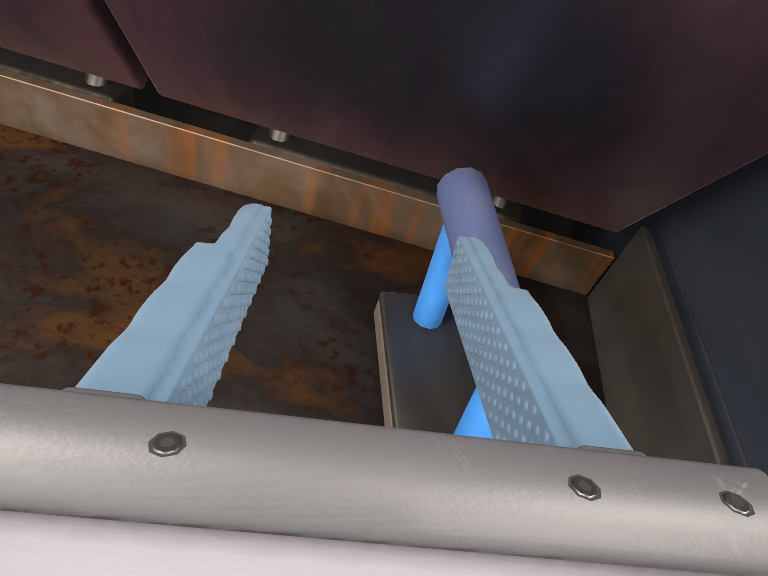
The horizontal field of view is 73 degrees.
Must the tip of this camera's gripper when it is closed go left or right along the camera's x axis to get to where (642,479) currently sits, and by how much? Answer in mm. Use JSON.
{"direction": "right", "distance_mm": 48}

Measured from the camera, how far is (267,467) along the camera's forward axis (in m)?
0.07

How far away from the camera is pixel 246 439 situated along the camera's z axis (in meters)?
0.07

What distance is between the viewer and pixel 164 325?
0.11 m

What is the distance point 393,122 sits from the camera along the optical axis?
0.41 m

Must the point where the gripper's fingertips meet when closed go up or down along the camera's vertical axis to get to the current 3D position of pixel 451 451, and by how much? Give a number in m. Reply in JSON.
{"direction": "down", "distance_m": 0.040}

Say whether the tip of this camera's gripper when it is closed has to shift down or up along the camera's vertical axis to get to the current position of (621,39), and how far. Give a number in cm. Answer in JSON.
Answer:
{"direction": "up", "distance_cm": 11.4}

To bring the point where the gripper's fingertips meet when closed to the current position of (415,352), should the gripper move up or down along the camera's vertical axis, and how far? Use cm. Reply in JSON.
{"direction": "down", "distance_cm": 6.9}

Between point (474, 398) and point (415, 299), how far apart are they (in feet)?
0.55

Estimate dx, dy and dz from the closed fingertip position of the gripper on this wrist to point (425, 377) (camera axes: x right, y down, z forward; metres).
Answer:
(0.042, 0.087, 0.210)

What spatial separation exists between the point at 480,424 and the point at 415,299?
17.6 centimetres

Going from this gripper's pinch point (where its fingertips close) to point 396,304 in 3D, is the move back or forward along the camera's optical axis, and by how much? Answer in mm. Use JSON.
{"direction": "forward", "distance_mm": 257}

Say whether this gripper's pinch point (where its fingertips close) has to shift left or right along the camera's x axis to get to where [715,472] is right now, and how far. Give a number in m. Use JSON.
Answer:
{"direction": "right", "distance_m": 0.062}

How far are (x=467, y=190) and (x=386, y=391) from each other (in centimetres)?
16.8

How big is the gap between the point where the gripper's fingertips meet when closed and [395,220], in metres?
0.36

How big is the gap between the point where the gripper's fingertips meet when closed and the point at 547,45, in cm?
17.6

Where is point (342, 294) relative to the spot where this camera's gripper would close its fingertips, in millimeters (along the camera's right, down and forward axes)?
(-31, 22, 294)

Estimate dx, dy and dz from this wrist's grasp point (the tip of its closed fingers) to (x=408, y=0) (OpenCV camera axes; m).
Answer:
(0.022, -0.142, 0.078)

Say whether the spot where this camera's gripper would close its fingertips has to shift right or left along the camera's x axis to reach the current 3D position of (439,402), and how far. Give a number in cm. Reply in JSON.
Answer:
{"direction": "right", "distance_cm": 5.2}

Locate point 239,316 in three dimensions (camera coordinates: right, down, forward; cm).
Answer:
(-4.3, 0.9, 15.6)
